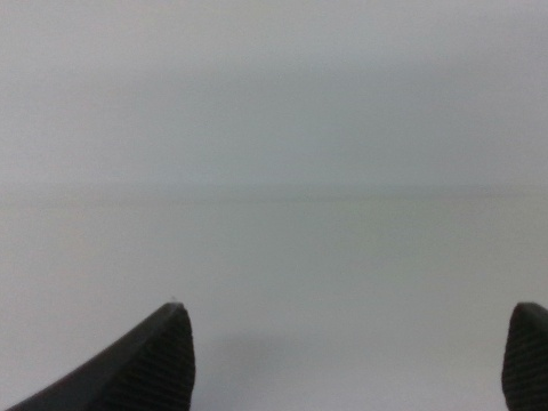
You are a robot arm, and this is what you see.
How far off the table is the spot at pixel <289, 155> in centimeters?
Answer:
It's 7.2 cm up.
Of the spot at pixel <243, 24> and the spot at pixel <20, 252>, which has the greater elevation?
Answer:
The spot at pixel <243, 24> is higher.
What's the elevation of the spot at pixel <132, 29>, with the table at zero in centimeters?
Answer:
Its height is 22.9 cm.
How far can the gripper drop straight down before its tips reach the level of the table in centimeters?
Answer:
I'd estimate 35.6 cm.
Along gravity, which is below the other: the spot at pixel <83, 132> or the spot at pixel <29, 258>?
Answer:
It's the spot at pixel <29, 258>.
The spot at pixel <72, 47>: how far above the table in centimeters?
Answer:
It's 21.5 cm up.
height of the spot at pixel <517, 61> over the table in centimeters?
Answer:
It's 17.6 cm up.
